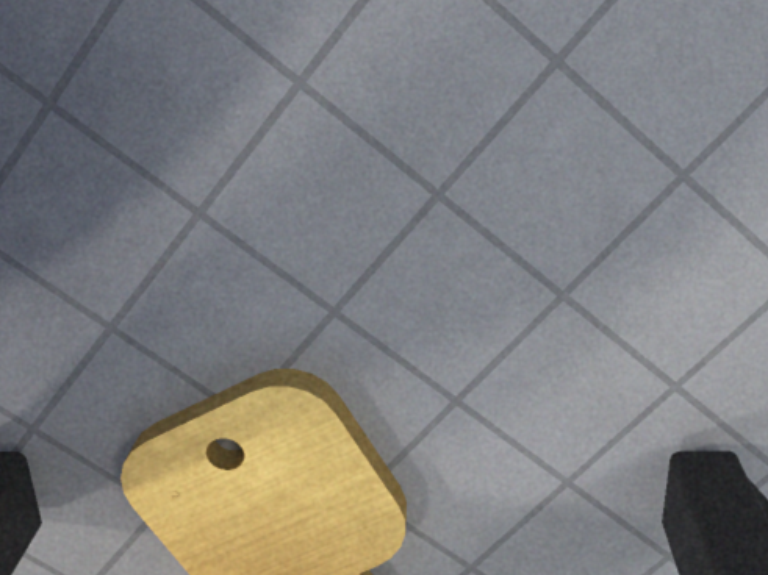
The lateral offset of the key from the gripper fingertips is 0.7 centimetres to the left.
